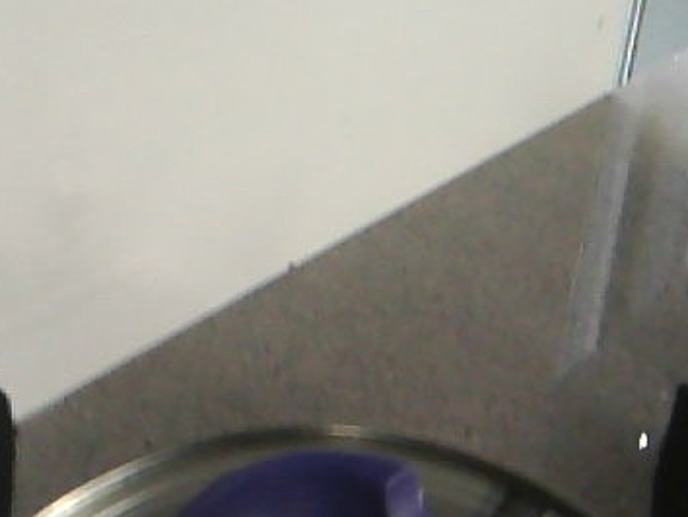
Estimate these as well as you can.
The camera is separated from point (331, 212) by 56.9 cm.
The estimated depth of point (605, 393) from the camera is 48.8 cm.
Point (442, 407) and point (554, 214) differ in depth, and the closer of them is point (442, 407).
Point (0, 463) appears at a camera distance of 10.7 cm.
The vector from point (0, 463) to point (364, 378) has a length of 38.4 cm.
